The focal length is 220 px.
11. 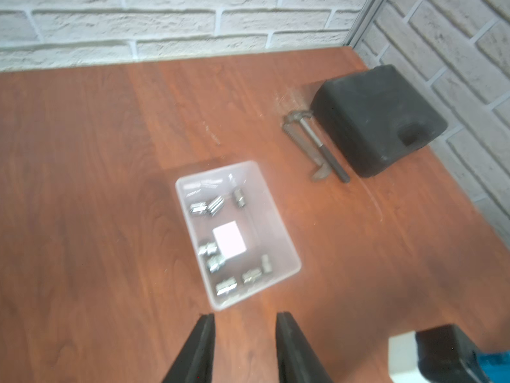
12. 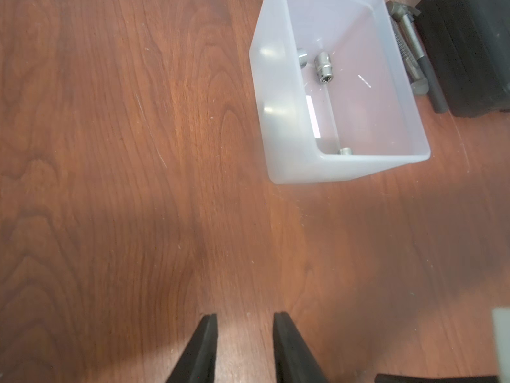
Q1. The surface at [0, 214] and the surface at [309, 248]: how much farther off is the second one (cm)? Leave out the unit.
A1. 7.6

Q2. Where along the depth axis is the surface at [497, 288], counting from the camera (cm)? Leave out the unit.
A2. 28.8

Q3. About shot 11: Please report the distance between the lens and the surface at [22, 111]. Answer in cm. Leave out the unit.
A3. 33.3

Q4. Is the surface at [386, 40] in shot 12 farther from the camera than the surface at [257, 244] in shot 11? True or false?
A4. false

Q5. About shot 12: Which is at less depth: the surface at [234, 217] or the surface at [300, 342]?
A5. surface at [300, 342]

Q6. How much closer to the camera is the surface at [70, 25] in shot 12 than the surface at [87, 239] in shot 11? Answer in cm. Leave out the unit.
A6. 11.5

